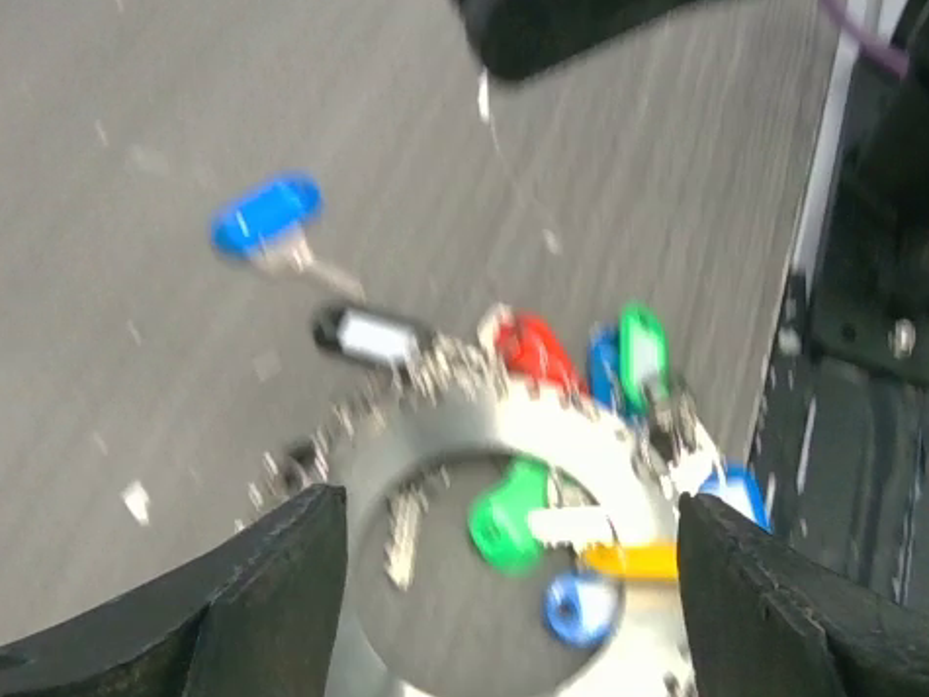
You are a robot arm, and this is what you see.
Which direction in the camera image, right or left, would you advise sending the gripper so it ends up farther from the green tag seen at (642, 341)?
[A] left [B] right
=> [A]
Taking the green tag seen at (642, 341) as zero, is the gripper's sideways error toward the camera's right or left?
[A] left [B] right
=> [A]
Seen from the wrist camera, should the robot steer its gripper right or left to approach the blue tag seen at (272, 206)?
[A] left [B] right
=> [A]
